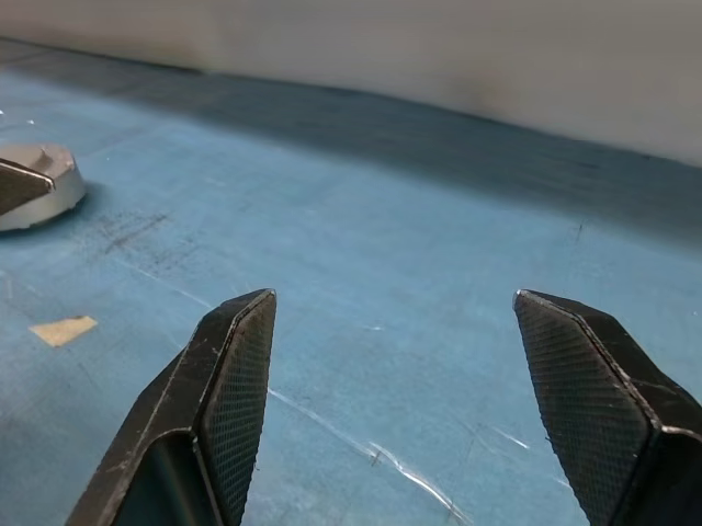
### What's the range from the camera to the spot at pixel [31, 361] in cm?
22.9cm.

### Not the pixel distance, the real one: how far is the spot at pixel [31, 361] from the spot at pixel [672, 315] in cm?
36.2cm.

### What is the true 3D distance from the spot at pixel [227, 488] to the spot at pixel [223, 424] in cm?
1.0cm.

### Seen from the camera, which is farther off, the spot at pixel [672, 315] or the spot at pixel [223, 424]?
The spot at pixel [672, 315].

### Estimate how far from the lens the spot at pixel [385, 247] is. Give it in cm.
30.8cm.

### Is the spot at pixel [588, 163] nearer the camera than the spot at pixel [227, 488], or is it the reverse?
The spot at pixel [227, 488].

### From where this photo was taken, how far away is the spot at pixel [602, 346] in cm?
7.3cm.

